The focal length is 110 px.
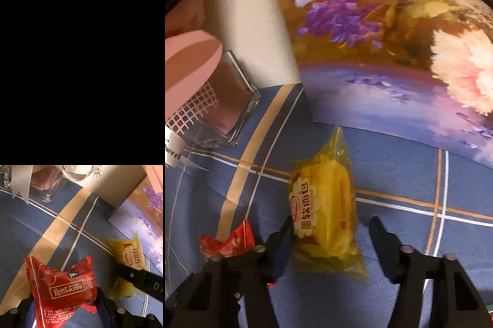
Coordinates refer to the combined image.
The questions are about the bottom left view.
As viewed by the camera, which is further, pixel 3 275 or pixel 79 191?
pixel 79 191

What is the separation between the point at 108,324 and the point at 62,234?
13.5cm

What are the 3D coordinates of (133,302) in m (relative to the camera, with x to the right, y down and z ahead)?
(0.101, 0.101, 0.173)

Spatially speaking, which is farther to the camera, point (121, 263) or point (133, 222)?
point (133, 222)

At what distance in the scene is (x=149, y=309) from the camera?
190mm

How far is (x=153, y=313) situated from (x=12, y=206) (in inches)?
14.73

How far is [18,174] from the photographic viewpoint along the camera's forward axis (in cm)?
9.7

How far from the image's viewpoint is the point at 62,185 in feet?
0.72

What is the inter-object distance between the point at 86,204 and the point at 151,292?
213mm

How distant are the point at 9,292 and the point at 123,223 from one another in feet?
0.80

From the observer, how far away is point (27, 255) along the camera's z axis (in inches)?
4.92

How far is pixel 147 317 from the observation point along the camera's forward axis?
0.06 metres

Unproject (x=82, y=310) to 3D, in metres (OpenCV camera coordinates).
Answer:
(0.003, 0.081, 0.126)

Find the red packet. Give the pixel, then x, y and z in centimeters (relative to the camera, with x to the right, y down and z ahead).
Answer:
(65,292), at (-1.3, 3.8, 8.5)

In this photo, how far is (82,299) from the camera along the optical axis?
0.286 feet

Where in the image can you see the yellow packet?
(130, 255)

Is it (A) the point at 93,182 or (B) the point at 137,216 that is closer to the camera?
(B) the point at 137,216

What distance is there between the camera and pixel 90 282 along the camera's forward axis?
3.86 inches

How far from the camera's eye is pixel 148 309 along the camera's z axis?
7.48 inches
